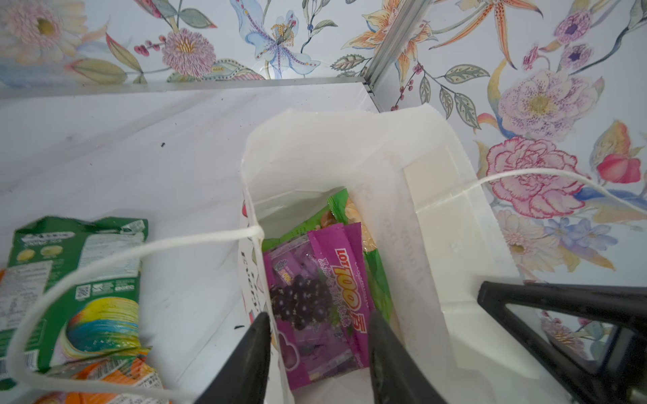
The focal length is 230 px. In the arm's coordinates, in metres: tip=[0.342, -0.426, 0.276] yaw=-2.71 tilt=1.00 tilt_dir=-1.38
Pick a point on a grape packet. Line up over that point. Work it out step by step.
Grape packet: pixel (322, 303)
Where the gripper would land: (253, 327)
Error right in the image: about 0.060 m
Error up in the image: about 0.021 m
Image right, in the arm's axes = (cos(yaw), sin(yaw)) = (cos(-2.71), sin(-2.71)) = (-0.908, -0.418)
Image up, in the arm's axes = (-sin(yaw), cos(yaw)) = (0.418, -0.908)
Move = error right * image right + error up * image up = 0.060 * (-0.908, -0.418) + 0.021 * (0.418, -0.908) = (-0.046, -0.044) m
Goal = tip + move = (0.342, -0.426) + (-0.046, -0.044) = (0.296, -0.470) m
Distance to move = sqrt((-0.046)^2 + (-0.044)^2) = 0.064 m
Lined up before the move (within 0.02 m)? 0.064 >= 0.02, so no
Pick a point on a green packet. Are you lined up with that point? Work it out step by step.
Green packet: pixel (86, 326)
Where the gripper would land: (253, 327)
Error right in the image: about -0.174 m
Error up in the image: about 0.003 m
Image right, in the arm's axes = (cos(yaw), sin(yaw)) = (cos(-2.71), sin(-2.71)) = (-0.908, -0.418)
Image up, in the arm's axes = (-sin(yaw), cos(yaw)) = (0.418, -0.908)
Move = error right * image right + error up * image up = -0.174 * (-0.908, -0.418) + 0.003 * (0.418, -0.908) = (0.159, 0.070) m
Goal = tip + move = (0.342, -0.426) + (0.159, 0.070) = (0.501, -0.356) m
Distance to move = sqrt(0.159^2 + 0.070^2) = 0.174 m
Lined up (within 0.02 m)? 0.174 >= 0.02, so no
